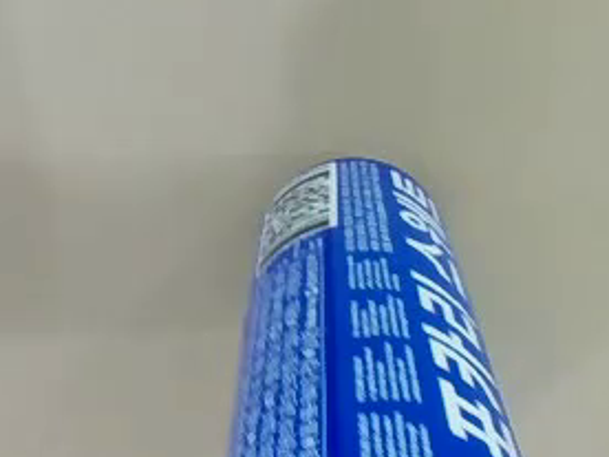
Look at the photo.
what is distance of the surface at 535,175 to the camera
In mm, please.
215 millimeters
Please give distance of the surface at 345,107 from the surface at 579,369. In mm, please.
112 millimeters
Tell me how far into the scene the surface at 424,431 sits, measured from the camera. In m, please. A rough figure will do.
0.11 meters
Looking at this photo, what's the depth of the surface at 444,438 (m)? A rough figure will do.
0.11 meters
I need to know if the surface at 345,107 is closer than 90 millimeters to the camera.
no
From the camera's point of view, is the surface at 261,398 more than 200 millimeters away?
no
